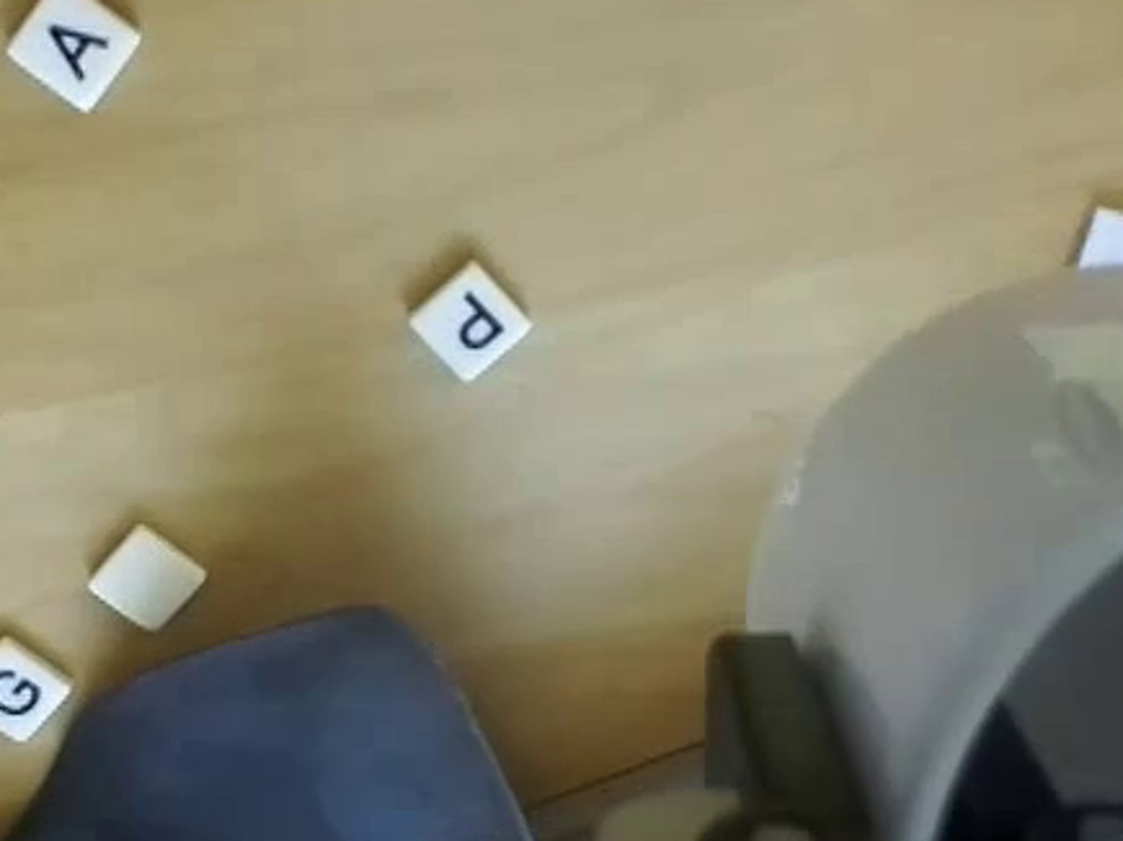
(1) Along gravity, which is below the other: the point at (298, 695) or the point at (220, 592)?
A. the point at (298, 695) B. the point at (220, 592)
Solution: B.
